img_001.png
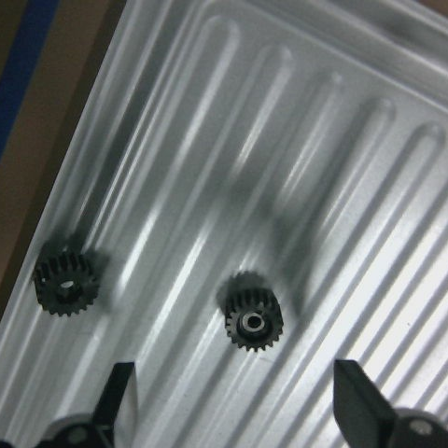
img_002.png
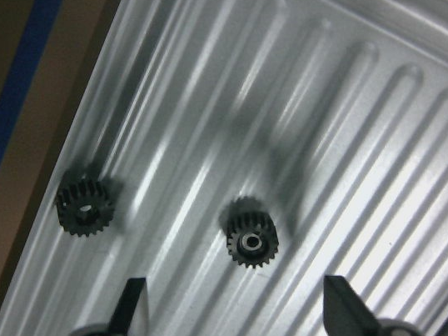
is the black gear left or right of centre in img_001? Left.
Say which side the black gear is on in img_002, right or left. Left.
